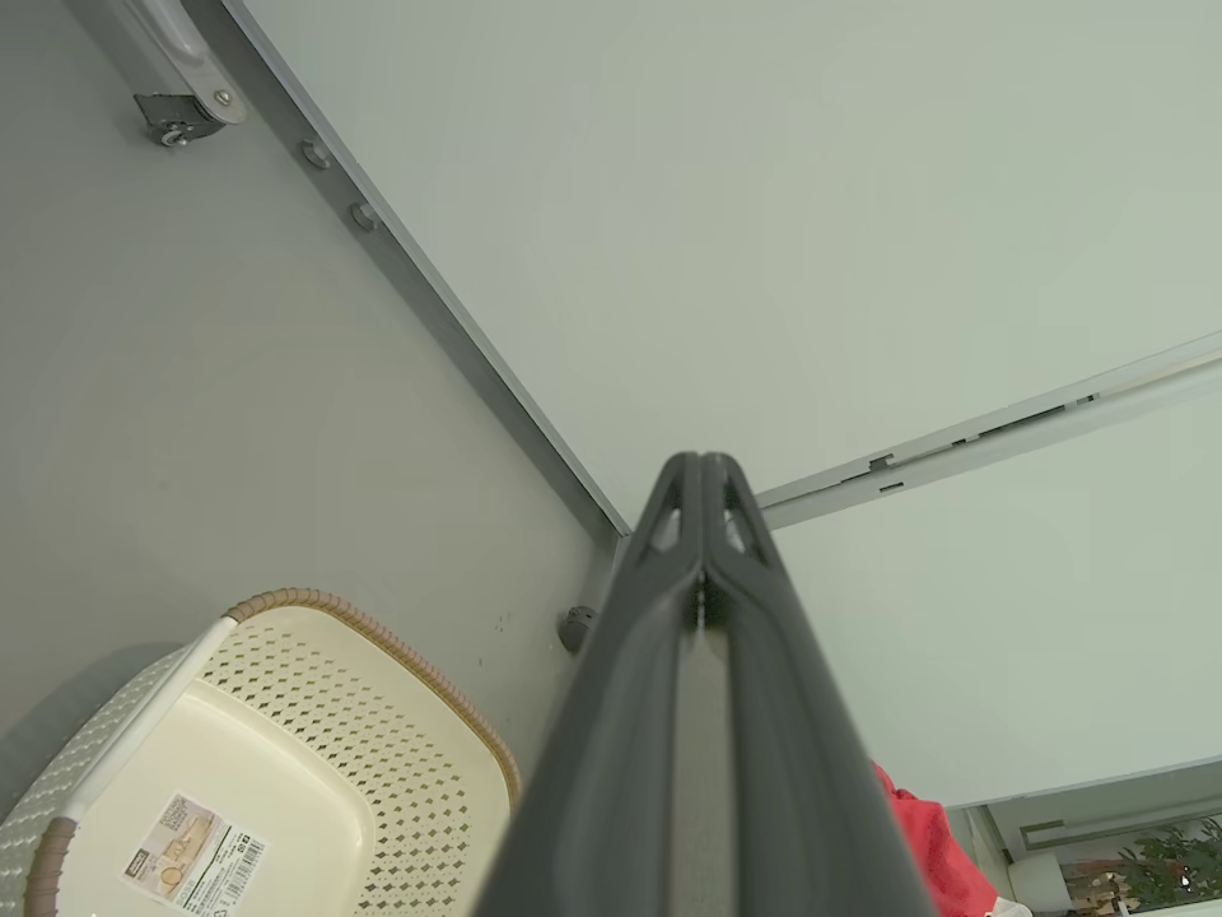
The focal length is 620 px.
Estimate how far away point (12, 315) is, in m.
0.430
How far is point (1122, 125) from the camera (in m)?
0.643
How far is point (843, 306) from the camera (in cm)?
79.0
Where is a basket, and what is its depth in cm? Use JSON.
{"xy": [427, 764], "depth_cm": 53.2}
